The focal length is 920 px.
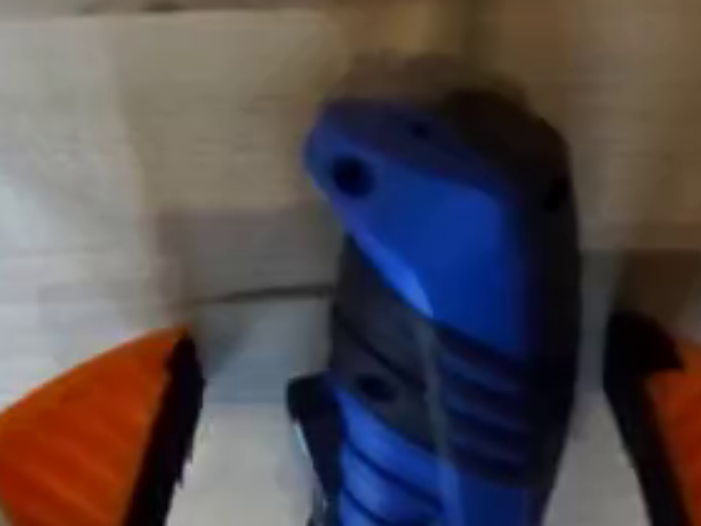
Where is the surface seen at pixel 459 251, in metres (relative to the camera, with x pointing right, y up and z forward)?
(0.019, 0.002, 0.156)

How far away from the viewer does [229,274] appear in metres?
0.202

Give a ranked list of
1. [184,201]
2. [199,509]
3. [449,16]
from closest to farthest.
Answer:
[449,16]
[184,201]
[199,509]

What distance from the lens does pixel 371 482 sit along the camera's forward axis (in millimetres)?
182

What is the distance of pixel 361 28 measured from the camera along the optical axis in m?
0.175

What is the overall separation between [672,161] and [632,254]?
0.86 inches

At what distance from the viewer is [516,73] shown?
178 mm

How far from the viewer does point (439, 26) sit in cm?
17.4

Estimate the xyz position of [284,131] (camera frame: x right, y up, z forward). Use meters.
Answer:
(-0.013, 0.026, 0.185)

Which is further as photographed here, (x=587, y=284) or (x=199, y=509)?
(x=199, y=509)

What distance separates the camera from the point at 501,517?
182mm

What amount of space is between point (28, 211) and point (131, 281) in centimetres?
2.6

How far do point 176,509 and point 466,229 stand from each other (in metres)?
0.126

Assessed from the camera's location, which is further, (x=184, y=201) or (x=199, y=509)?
(x=199, y=509)

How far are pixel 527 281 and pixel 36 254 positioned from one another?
4.25 inches

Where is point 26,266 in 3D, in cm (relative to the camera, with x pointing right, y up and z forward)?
(-7.1, -0.1, 20.3)

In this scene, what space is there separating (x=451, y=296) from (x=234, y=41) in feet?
0.210

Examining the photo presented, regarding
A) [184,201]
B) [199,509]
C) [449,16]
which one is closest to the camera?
[449,16]

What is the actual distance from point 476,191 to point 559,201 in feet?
0.118

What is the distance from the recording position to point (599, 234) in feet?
0.635

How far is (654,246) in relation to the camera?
19.4cm

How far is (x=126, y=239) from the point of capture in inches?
7.83

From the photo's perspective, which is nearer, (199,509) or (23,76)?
(23,76)
